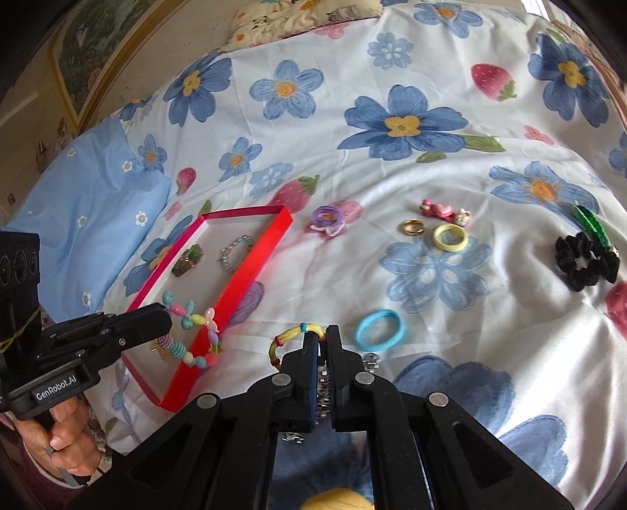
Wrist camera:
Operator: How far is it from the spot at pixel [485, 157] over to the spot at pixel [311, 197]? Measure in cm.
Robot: 30.1 cm
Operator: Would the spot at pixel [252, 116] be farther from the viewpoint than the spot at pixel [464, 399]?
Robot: Yes
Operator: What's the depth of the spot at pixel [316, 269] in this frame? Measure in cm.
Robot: 26.6 cm
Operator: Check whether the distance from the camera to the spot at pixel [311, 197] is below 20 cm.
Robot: No
